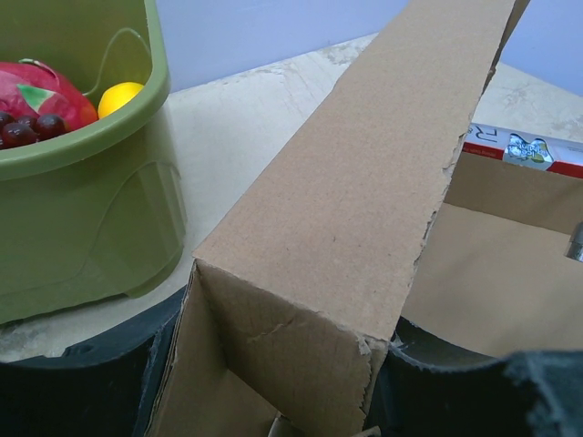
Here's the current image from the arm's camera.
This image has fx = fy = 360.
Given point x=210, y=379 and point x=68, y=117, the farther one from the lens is point x=68, y=117.
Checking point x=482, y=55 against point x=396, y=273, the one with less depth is point x=396, y=273.
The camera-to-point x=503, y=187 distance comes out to 34.2 cm.
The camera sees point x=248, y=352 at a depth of 10.7 cm.
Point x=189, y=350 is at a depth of 9.7 cm.
